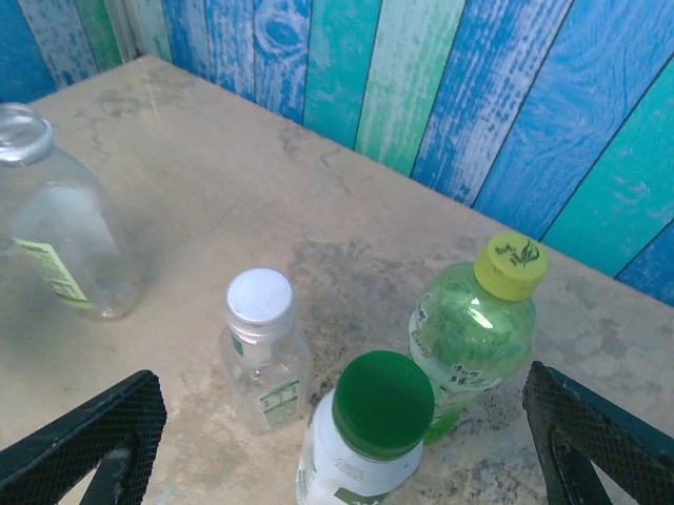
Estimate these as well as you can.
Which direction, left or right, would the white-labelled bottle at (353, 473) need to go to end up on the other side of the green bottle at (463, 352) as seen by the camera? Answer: Right.
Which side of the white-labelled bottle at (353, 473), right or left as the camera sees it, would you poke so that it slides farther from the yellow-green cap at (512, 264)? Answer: Right.
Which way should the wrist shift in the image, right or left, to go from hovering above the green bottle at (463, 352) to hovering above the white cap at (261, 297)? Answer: Left.
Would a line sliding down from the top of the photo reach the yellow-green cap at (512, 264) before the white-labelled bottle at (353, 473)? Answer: Yes.
